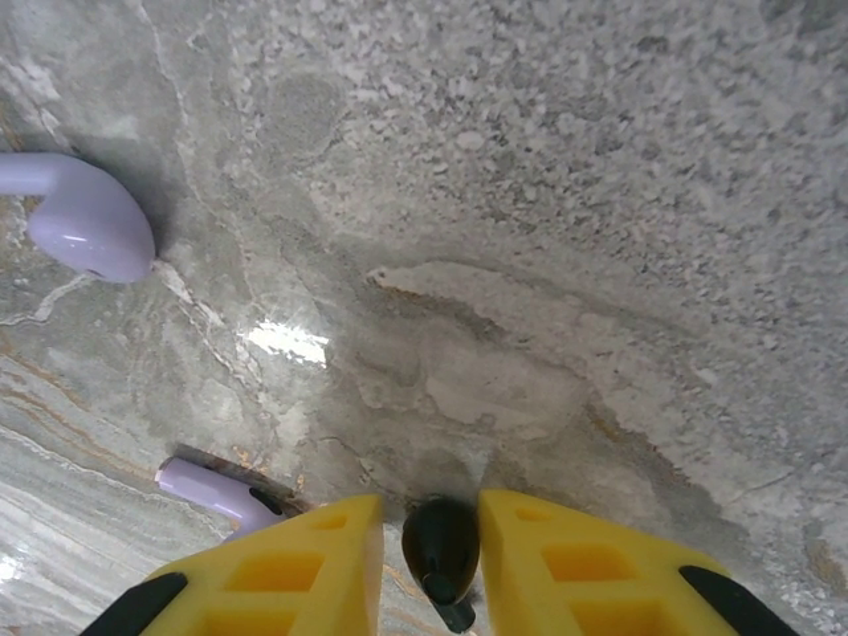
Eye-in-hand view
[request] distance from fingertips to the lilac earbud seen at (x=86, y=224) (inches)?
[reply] 2.8
